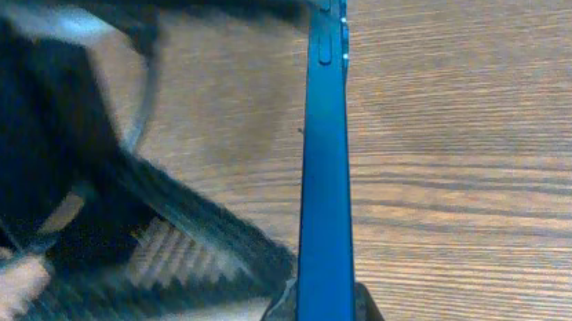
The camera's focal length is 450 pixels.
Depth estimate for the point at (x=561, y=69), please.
20.3cm
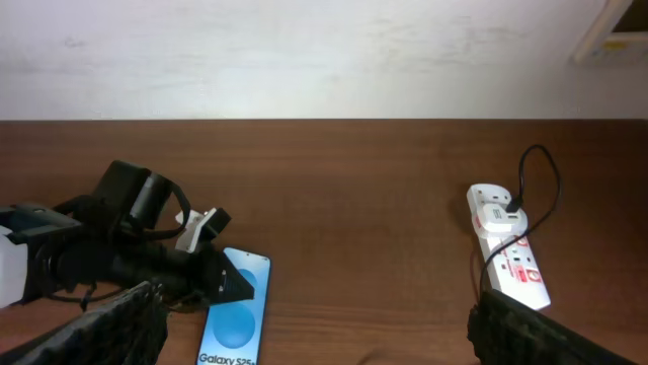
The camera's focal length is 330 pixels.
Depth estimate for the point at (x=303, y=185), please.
59.0cm
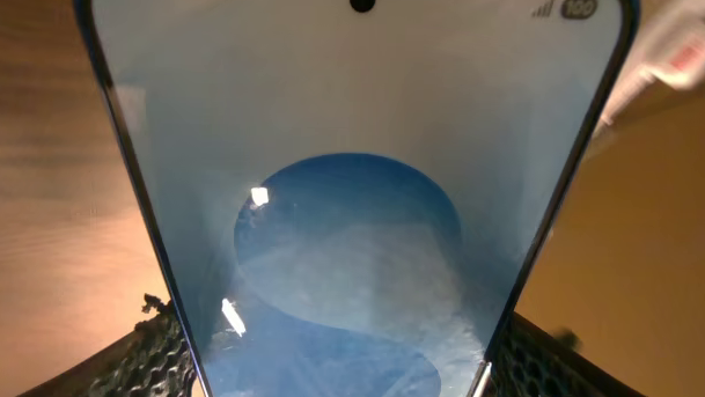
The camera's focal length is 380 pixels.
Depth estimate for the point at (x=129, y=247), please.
12.6cm
